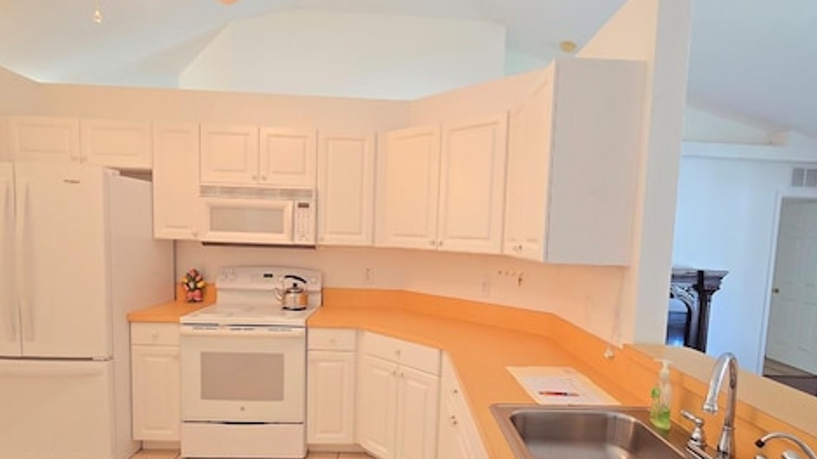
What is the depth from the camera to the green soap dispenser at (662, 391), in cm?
147.1
